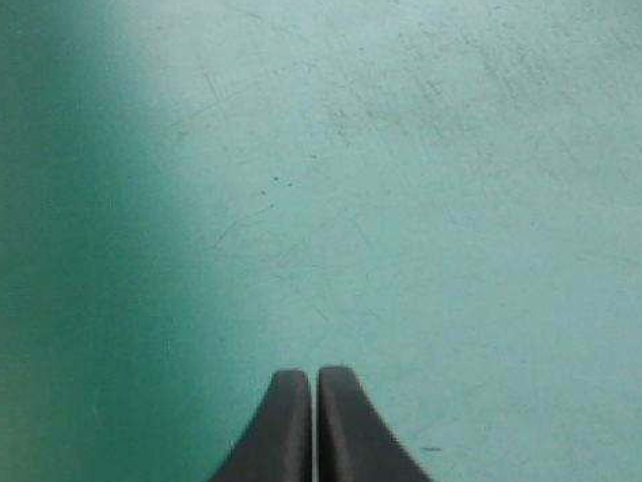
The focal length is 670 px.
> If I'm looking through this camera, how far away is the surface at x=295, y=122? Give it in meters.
Approx. 0.451 m
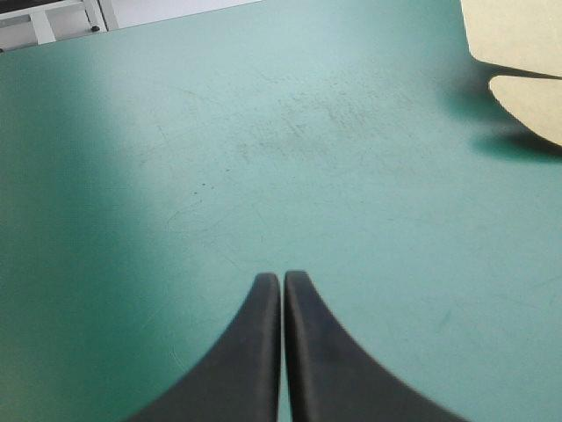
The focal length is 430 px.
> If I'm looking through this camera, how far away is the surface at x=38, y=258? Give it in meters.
Approx. 0.371 m
